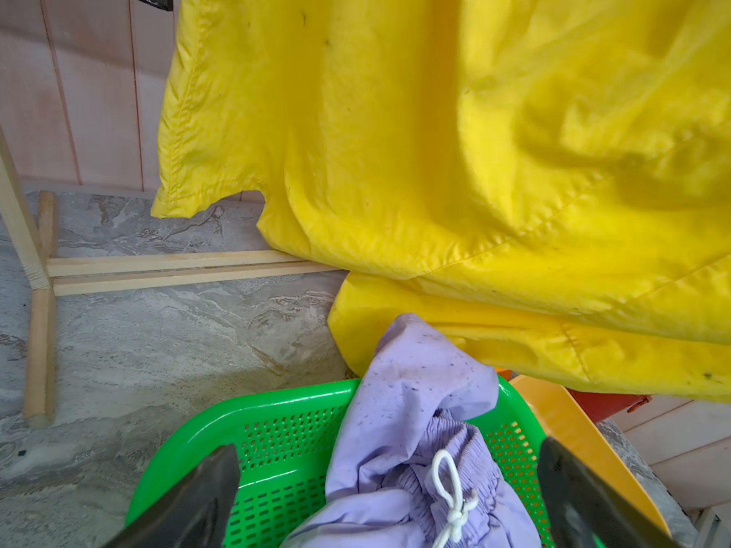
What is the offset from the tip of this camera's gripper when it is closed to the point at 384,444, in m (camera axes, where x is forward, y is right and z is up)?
(0.189, 0.012, -0.096)

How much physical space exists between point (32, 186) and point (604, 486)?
0.622 m

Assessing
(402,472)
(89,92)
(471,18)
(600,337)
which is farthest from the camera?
(89,92)

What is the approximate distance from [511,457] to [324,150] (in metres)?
0.366

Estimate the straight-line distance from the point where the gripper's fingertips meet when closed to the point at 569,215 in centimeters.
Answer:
17.2

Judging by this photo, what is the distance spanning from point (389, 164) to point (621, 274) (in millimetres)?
177

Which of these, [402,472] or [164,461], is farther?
[402,472]

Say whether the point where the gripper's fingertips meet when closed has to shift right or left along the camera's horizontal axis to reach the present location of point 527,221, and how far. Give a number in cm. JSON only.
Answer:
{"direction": "right", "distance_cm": 10.0}

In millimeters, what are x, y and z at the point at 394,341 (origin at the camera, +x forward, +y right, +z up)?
(275, 27, -58)

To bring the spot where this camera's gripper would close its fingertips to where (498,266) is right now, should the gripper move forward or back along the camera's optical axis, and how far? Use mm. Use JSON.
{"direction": "forward", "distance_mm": 128}

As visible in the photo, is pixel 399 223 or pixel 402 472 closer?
pixel 399 223

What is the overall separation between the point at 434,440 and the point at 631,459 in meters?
0.482

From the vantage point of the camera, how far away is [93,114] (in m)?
0.407

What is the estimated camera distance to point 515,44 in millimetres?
153

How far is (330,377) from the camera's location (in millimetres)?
385

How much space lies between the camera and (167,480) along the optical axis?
20.1 centimetres

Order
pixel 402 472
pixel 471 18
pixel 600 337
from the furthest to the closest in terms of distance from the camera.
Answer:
1. pixel 402 472
2. pixel 600 337
3. pixel 471 18

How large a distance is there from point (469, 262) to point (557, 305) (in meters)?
0.067

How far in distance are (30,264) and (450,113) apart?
37.7 cm

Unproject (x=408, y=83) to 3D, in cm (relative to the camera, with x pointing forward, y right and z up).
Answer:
(20.7, 2.9, 12.0)

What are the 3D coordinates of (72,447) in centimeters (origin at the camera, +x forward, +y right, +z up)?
(26.5, -23.8, -13.3)

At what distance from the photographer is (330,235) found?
0.296m

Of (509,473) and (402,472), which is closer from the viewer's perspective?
(402,472)

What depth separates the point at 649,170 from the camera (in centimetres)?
15.0

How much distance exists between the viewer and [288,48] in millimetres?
236

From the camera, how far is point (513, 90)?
0.166 metres

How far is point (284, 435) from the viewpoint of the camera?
0.898ft
